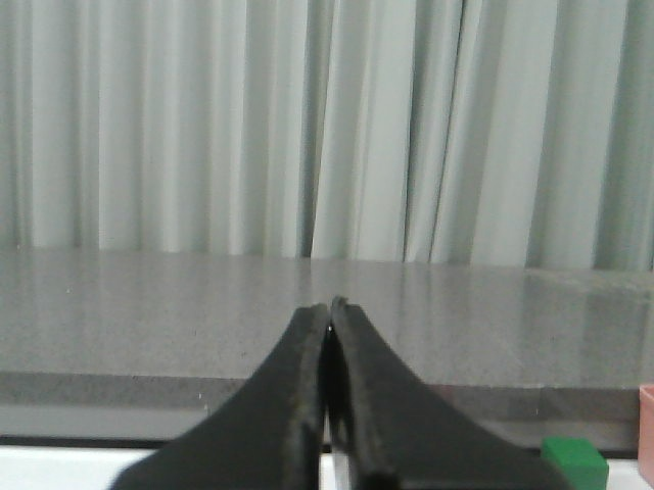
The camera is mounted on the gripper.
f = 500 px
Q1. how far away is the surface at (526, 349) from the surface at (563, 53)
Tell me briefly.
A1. Roughly 81.5 cm.

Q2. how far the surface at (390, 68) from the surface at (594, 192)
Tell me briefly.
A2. I'd say 57.4 cm.

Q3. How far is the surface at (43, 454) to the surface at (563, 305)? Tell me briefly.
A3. Approximately 81.6 cm.

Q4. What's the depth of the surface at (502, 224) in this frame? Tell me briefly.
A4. Somewhere near 124.3 cm.

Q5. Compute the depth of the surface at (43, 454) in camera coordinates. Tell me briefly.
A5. Estimated at 55.9 cm.

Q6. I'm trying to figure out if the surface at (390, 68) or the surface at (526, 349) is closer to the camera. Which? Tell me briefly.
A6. The surface at (526, 349) is nearer.

